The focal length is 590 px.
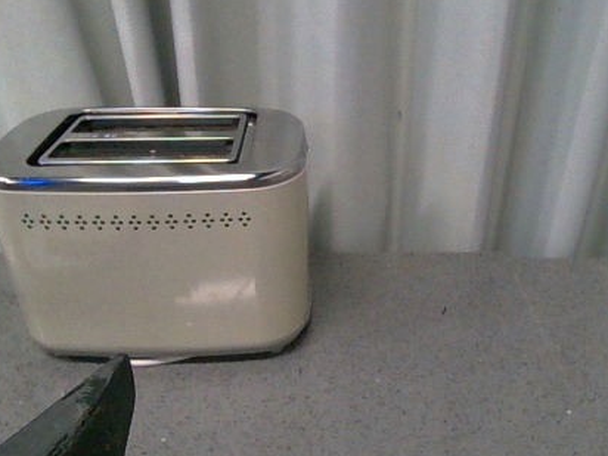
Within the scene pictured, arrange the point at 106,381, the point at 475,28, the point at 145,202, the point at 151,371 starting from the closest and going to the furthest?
the point at 106,381, the point at 145,202, the point at 151,371, the point at 475,28

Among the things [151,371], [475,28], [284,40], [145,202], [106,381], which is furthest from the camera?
[284,40]

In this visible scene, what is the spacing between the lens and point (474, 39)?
554 mm

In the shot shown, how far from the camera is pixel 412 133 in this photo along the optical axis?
0.640 m

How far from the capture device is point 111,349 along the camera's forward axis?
19.64 inches

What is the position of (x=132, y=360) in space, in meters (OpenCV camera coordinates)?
(-0.149, 0.115, 0.509)

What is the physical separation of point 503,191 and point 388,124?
0.155 meters

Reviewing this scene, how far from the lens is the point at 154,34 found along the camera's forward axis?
23.48 inches

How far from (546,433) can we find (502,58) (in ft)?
1.105

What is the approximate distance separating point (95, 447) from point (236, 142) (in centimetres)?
40.2

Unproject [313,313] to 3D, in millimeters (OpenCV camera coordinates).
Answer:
(10, 84, 574)

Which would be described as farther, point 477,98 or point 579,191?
point 579,191

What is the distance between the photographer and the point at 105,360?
1.712 ft

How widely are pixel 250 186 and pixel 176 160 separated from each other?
6.4 cm

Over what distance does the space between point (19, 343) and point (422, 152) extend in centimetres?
44.6

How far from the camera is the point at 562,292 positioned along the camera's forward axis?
23.51 inches

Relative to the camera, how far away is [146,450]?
1.414 ft

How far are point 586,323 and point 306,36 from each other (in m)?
0.387

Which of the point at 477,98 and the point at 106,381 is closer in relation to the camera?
the point at 106,381

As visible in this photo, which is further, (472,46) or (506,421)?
(472,46)

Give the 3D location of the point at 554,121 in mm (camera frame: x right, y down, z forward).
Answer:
(264, -112, 615)

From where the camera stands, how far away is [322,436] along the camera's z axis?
0.439m

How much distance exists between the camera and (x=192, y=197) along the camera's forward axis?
42.5cm
